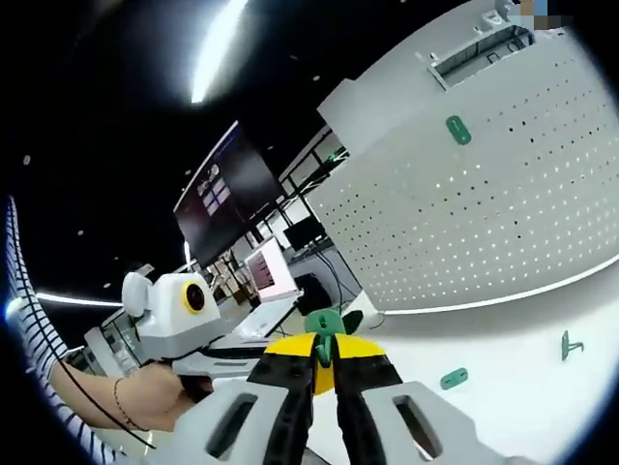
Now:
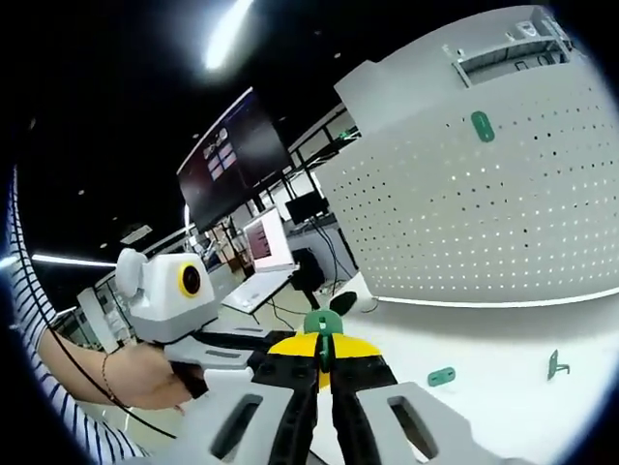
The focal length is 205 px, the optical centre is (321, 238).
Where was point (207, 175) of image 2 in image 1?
[203, 211]
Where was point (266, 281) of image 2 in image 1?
[272, 310]
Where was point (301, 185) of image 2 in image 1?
[296, 212]
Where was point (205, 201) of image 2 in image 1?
[204, 237]
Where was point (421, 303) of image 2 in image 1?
[426, 311]
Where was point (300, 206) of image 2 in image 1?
[298, 233]
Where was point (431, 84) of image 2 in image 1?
[410, 93]
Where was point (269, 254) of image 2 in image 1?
[272, 283]
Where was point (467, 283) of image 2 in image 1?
[468, 284]
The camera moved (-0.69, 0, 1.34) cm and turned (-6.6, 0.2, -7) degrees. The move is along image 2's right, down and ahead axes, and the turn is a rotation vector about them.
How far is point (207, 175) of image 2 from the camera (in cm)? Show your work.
Match in image 1: (203, 211)
Lens distortion: too large to triangulate
Depth by eye ≈ 72.2 cm
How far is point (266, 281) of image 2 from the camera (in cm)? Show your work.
Match in image 1: (272, 310)
Lens distortion: small
Without the rotation = (272, 310) rotated by (6.6, -0.2, 7) degrees = (266, 278)
Disparity in y = 278 - 281 = -3 px, too small to triangulate
Depth by eye ≈ 77.7 cm
